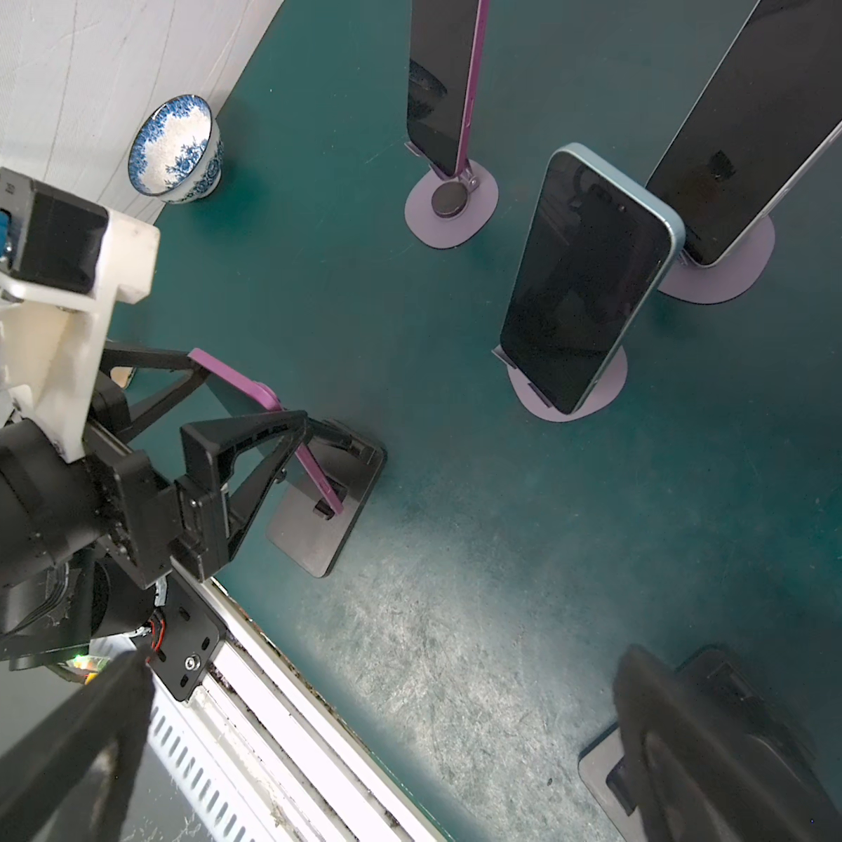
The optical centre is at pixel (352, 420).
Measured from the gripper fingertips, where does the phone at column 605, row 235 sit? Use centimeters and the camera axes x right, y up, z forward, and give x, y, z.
(10.6, 12.6, 12.4)
